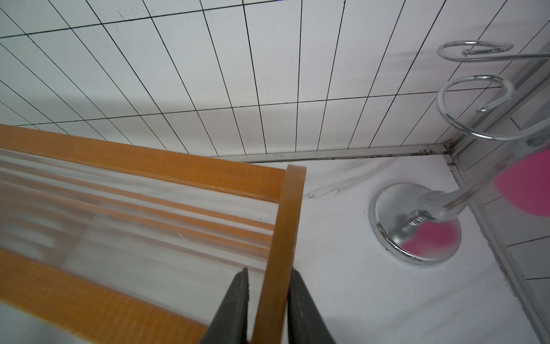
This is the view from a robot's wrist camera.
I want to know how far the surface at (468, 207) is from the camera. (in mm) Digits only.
386
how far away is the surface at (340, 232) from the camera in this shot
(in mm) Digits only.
385
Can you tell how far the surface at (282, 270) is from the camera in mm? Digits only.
76
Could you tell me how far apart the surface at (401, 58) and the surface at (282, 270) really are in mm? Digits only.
377
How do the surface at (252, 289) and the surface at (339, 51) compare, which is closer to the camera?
surface at (252, 289)
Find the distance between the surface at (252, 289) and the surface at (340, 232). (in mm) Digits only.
336
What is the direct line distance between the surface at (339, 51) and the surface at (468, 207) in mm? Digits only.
389
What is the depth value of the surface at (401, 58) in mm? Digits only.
310
